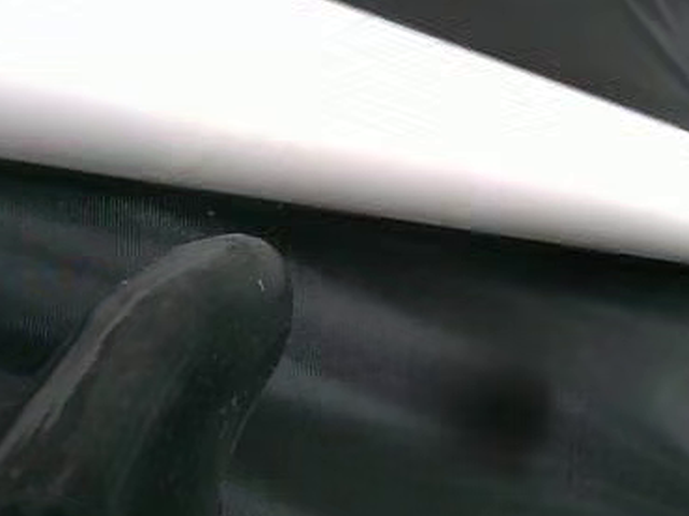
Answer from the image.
As the crow flies, the leg at 310,114 to the spot at pixel 96,75 is 27 mm.
Of the spot at pixel 604,227 and the spot at pixel 96,75, the more distant from the viewpoint is the spot at pixel 604,227.
In camera coordinates, the leg at 310,114 has a depth of 105 mm.
When the spot at pixel 589,159 and the spot at pixel 144,380 are compared by distance to the camera, the closer is the spot at pixel 144,380.
As the crow flies, the spot at pixel 604,227 to the spot at pixel 340,251 is 46 mm.
The distance from the camera to the spot at pixel 340,251 is 130 mm.
The camera sees the spot at pixel 492,85 at a depth of 119 mm.
